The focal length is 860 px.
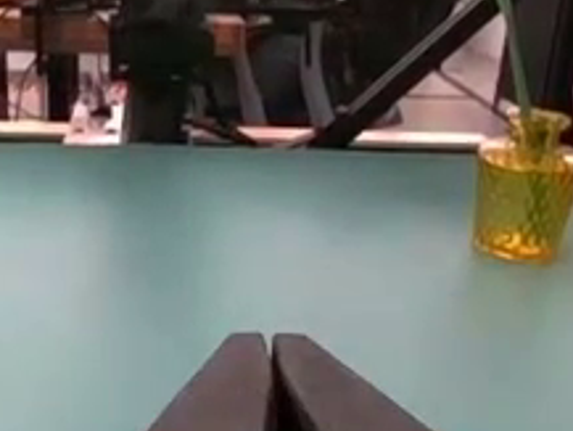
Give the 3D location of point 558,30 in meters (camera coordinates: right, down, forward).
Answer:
(0.234, -0.161, 0.772)

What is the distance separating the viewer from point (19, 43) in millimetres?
1747

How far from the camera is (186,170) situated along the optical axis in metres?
0.752

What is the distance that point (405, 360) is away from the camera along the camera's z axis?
1.564ft

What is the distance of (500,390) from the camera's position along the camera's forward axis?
1.497 ft

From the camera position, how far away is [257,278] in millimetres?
559

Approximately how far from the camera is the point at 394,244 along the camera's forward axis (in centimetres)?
63.1

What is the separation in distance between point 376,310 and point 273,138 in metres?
0.338

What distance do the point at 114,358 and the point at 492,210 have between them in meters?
0.300

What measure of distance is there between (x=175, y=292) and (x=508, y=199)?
24.3 cm

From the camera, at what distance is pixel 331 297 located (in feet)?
1.770

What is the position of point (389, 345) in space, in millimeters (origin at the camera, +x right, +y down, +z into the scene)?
(57, 73, 491)

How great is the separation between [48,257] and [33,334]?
0.339 ft

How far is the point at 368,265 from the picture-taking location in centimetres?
59.2

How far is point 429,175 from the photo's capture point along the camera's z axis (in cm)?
78.2

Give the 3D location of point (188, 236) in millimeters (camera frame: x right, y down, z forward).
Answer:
(-72, 15, 612)

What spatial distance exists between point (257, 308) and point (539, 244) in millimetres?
220

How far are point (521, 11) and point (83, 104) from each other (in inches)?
17.38
